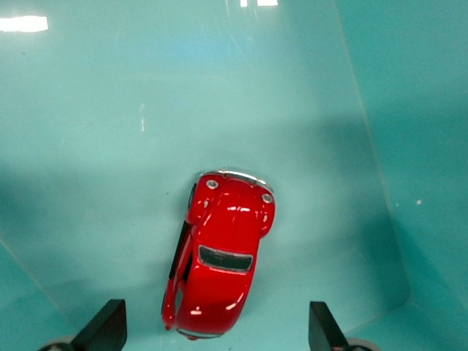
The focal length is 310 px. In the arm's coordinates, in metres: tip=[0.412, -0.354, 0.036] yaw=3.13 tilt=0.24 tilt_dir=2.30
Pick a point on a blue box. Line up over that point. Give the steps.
Blue box: pixel (432, 121)
Going straight down, the gripper lands at: (219, 303)
Gap right in the image ≈ 0.098 m
Gap up in the image ≈ 0.096 m
Image right, in the arm's axes = (cos(yaw), sin(yaw)) = (cos(3.13), sin(3.13)) = (-1.000, 0.012)
Image up, in the arm's axes = (-sin(yaw), cos(yaw)) = (-0.012, -1.000)
Move = gap right · image right + gap up · image up = 0.098 · (-1.000, 0.012) + 0.096 · (-0.012, -1.000) = (-0.099, -0.095) m
New position = tip + move = (0.412, -0.354) + (-0.099, -0.095) = (0.313, -0.449) m
Length of the move = √((-0.099)² + (-0.095)²) = 0.137 m
Lined up before moving (within 0.02 m)? 0.137 ≥ 0.02, so no
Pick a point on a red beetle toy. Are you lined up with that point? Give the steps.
Red beetle toy: pixel (223, 262)
Going straight down, the gripper lands at: (219, 303)
Gap right in the image ≈ 0.003 m
Gap up in the image ≈ 0.024 m
Image right, in the arm's axes = (cos(yaw), sin(yaw)) = (cos(3.13), sin(3.13)) = (-1.000, 0.012)
Image up, in the arm's axes = (-sin(yaw), cos(yaw)) = (-0.012, -1.000)
Move = gap right · image right + gap up · image up = 0.003 · (-1.000, 0.012) + 0.024 · (-0.012, -1.000) = (-0.003, -0.024) m
New position = tip + move = (0.412, -0.354) + (-0.003, -0.024) = (0.409, -0.378) m
Length of the move = √((-0.003)² + (-0.024)²) = 0.024 m
Lined up (within 0.02 m)? 0.024 ≥ 0.02, so no
